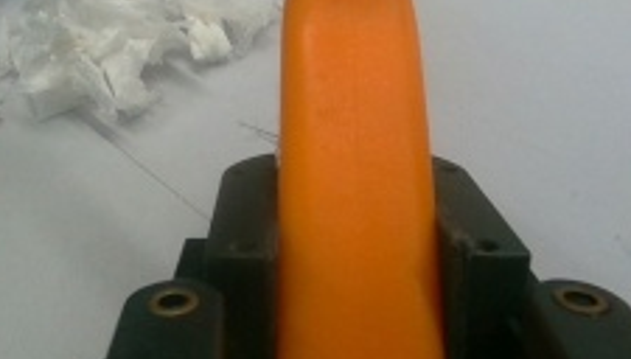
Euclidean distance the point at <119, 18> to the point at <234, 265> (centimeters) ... 22
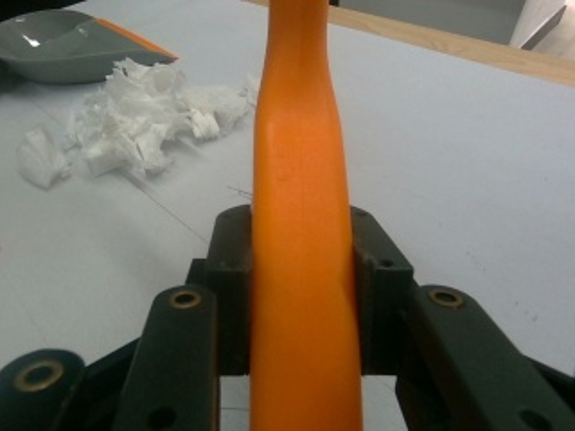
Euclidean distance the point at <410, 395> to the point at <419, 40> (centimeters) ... 46
